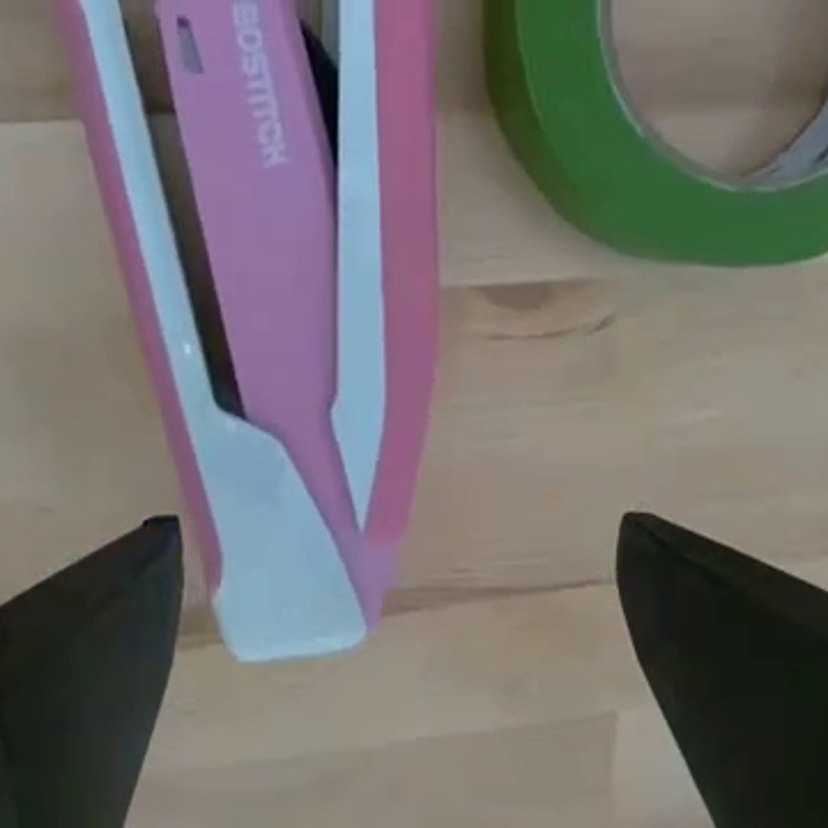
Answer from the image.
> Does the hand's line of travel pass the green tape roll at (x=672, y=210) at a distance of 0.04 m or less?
no
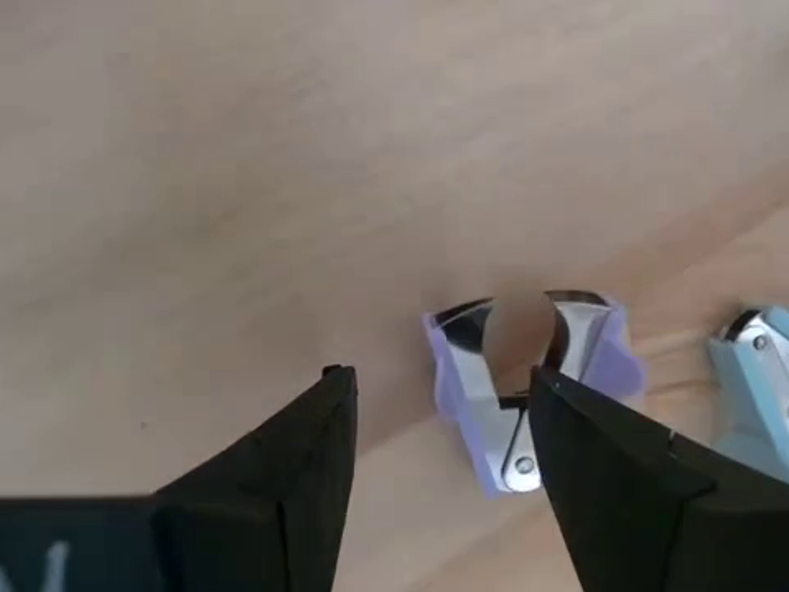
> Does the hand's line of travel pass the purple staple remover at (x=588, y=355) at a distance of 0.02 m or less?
no
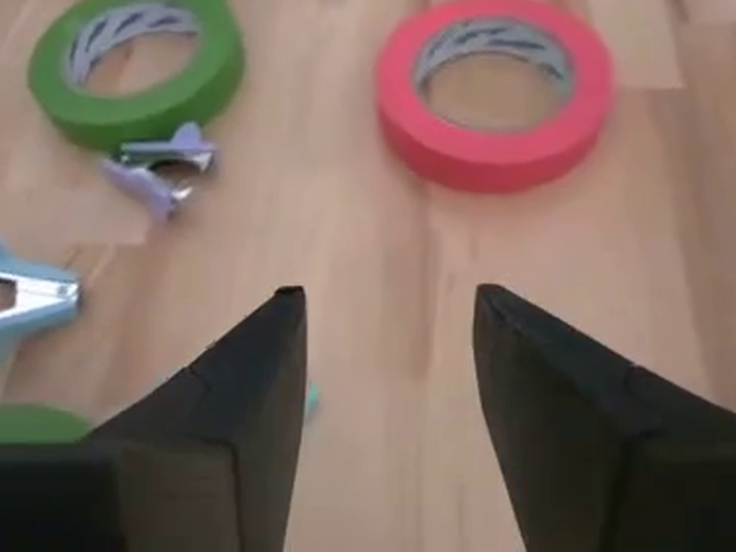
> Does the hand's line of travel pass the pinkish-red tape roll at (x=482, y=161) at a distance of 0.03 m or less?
no
